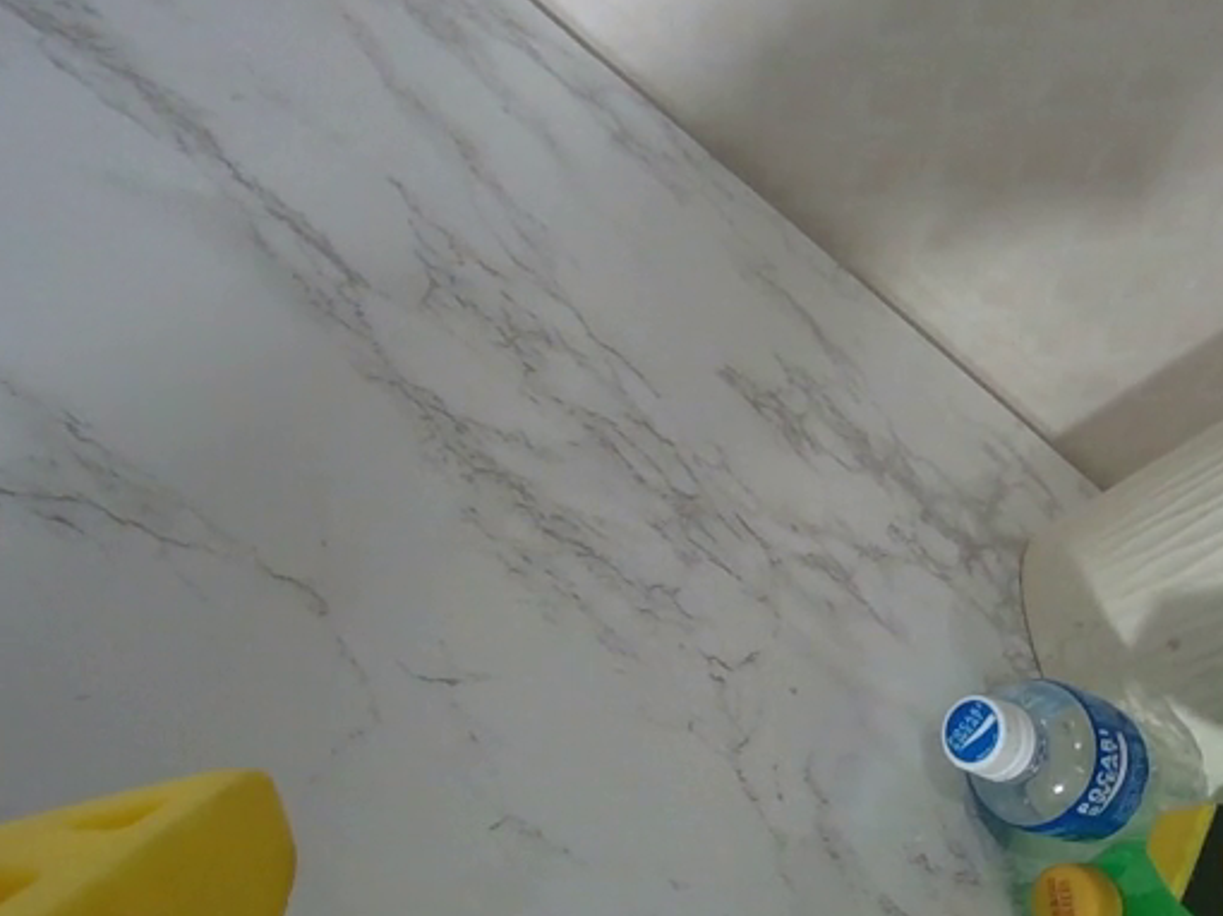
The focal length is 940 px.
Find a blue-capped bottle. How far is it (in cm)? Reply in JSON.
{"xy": [1053, 758], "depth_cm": 37.2}
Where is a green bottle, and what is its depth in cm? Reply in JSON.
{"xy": [1106, 907], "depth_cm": 35.9}
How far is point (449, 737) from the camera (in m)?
0.238
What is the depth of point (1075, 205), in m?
0.561
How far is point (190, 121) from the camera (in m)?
0.268
